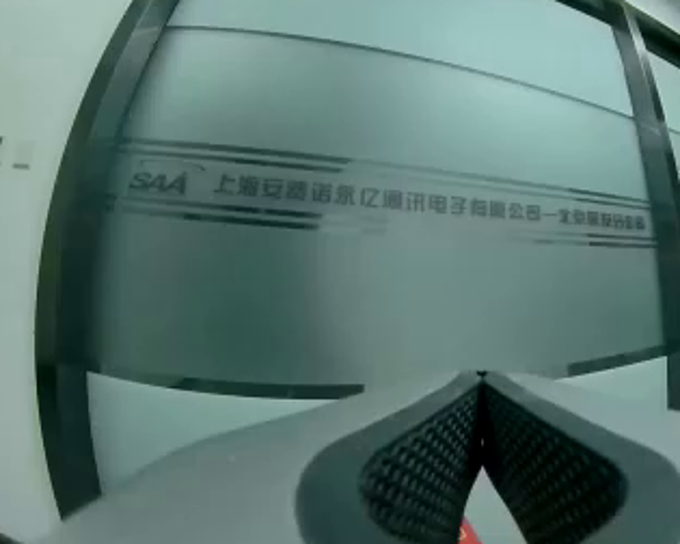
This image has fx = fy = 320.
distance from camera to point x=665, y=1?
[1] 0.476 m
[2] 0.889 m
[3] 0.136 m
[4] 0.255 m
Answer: [2]
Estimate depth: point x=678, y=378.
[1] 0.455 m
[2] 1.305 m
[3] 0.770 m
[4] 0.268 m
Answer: [3]
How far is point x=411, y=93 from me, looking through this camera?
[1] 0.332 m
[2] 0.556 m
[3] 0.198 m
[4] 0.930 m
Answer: [4]
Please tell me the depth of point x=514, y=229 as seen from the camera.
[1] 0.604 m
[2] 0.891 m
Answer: [2]
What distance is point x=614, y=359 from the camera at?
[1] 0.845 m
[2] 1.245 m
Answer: [1]
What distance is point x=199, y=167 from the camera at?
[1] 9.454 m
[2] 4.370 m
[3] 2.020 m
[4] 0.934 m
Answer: [4]
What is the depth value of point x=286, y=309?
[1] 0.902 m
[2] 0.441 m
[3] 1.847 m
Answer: [1]
